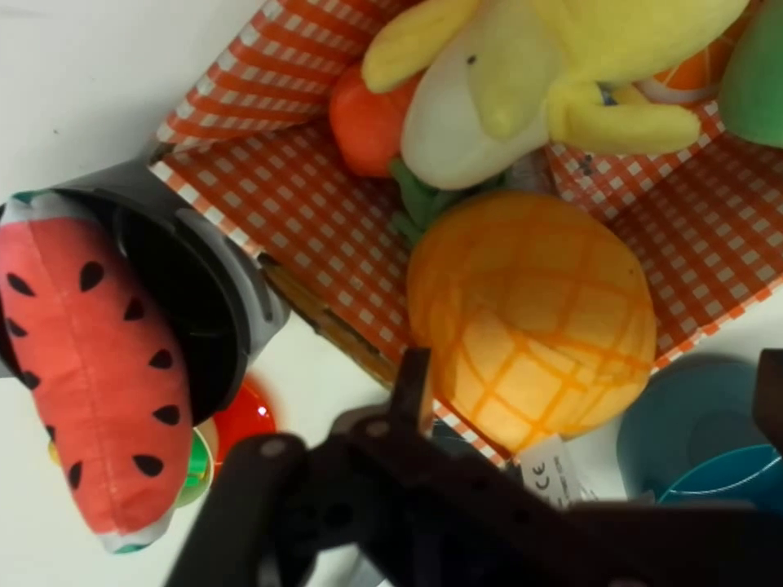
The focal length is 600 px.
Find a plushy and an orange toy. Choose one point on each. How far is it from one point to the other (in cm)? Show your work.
Plushy: pixel (91, 337), depth ≈ 22.3 cm
Orange toy: pixel (530, 302), depth ≈ 17.9 cm
Offset in the image plane ≈ 16.0 cm
Depth offset = 22.3 - 17.9 = 4.4 cm
Distance = √(offset in the image plane² + depth offset²) = √(16.0² + 4.4²) = 16.6 cm
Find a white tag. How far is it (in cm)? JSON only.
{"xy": [548, 475], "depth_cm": 19.0}
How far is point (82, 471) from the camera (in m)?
0.220
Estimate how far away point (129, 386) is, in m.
0.228
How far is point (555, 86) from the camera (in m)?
0.171
